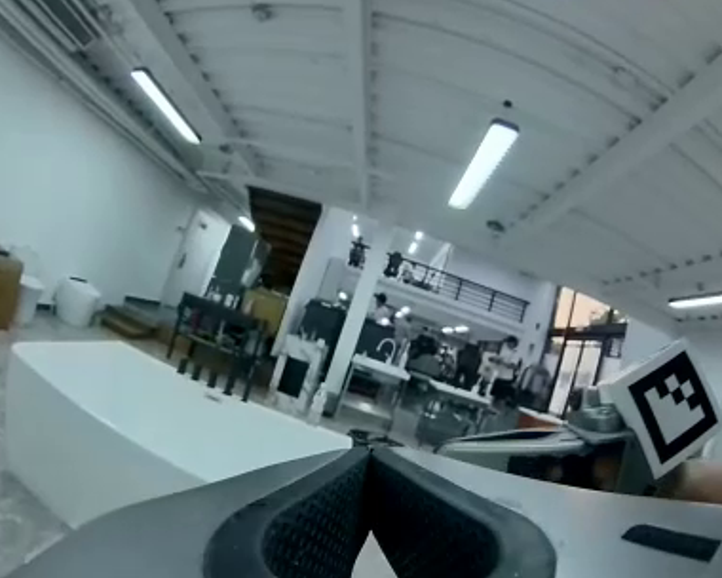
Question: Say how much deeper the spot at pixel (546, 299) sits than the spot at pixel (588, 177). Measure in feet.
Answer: 12.0 feet.

